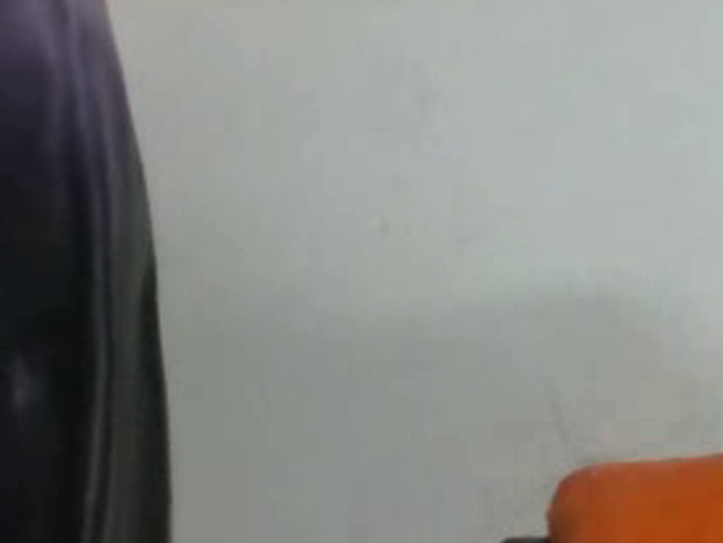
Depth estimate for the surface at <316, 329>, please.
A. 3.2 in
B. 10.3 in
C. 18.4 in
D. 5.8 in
B
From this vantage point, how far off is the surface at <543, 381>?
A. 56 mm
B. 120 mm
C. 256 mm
C
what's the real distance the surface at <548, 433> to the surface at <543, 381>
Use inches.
0.3 in
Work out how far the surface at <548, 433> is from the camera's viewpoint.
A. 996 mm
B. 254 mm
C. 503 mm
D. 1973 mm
B
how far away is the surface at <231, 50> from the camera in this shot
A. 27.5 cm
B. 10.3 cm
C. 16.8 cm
A
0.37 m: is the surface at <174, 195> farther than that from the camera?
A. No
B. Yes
A
